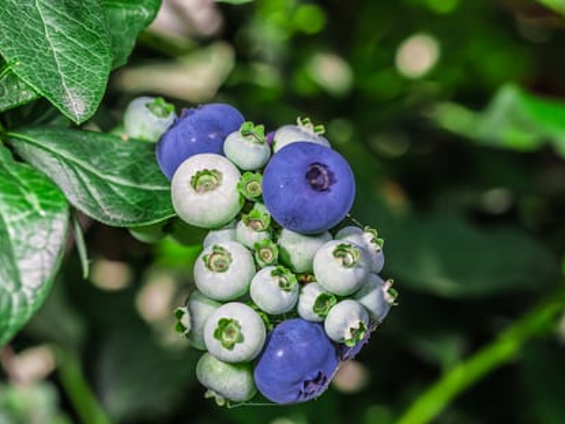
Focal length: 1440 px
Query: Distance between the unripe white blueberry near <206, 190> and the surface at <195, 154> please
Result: roughly 1.1 centimeters
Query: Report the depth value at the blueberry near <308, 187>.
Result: roughly 23.4 centimeters
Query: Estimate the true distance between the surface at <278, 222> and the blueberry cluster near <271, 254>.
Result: roughly 0.5 centimeters
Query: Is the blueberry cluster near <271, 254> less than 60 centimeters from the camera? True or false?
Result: true
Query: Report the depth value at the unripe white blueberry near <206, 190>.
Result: roughly 23.9 centimeters
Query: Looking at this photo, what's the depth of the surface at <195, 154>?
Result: roughly 24.7 centimeters
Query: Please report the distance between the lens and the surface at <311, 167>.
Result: roughly 23.8 centimeters
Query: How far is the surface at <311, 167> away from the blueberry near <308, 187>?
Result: roughly 0.5 centimeters
